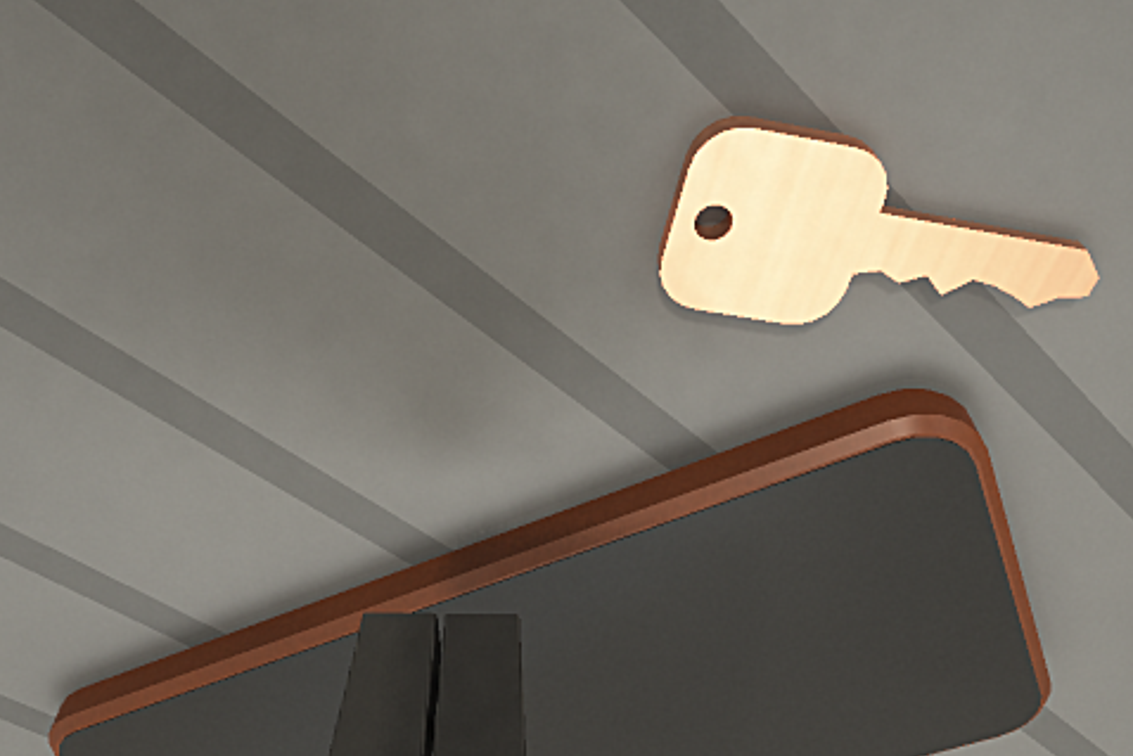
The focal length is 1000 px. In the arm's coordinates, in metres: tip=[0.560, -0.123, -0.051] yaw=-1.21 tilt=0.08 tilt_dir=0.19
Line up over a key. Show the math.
Key: pixel (830, 231)
Going straight down, the gripper lands at: (460, 476)
Gap right in the picture ~ 0.040 m
Gap up in the picture ~ 0.037 m
Picture right, in the arm's axes = (cos(yaw), sin(yaw)) = (cos(-1.21), sin(-1.21)) = (0.353, -0.936)
Picture up, in the arm's axes = (-sin(yaw), cos(yaw)) = (0.936, 0.353)
Move = gap right * picture right + gap up * picture up = 0.040 * (0.353, -0.936) + 0.037 * (0.936, 0.353) = (0.049, -0.024) m
New position = tip + move = (0.560, -0.123) + (0.049, -0.024) = (0.609, -0.147) m
Length of the move = sqrt(0.049**2 + (-0.024)**2) = 0.055 m
Already lined up (within 0.02 m)? 0.055 >= 0.02, so no
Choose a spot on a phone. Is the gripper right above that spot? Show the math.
Phone: pixel (634, 648)
Going straight down, the gripper lands at: (460, 476)
Gap right in the picture ~ 0.023 m
Gap up in the picture ~ -0.024 m
Picture right, in the arm's axes = (cos(yaw), sin(yaw)) = (cos(-1.21), sin(-1.21)) = (0.353, -0.936)
Picture up, in the arm's axes = (-sin(yaw), cos(yaw)) = (0.936, 0.353)
Move = gap right * picture right + gap up * picture up = 0.023 * (0.353, -0.936) + (-0.024) * (0.936, 0.353) = (-0.014, -0.030) m
New position = tip + move = (0.560, -0.123) + (-0.014, -0.030) = (0.546, -0.153) m
Length of the move = sqrt((-0.014)**2 + (-0.030)**2) = 0.033 m
Lined up (within 0.02 m)? 0.033 >= 0.02, so no
